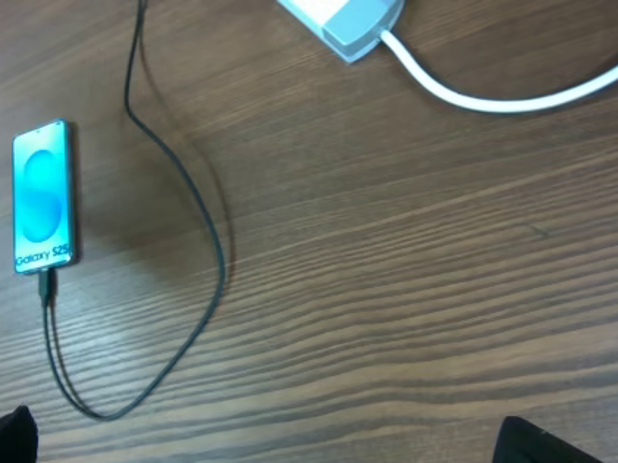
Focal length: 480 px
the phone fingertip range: 43.7 cm
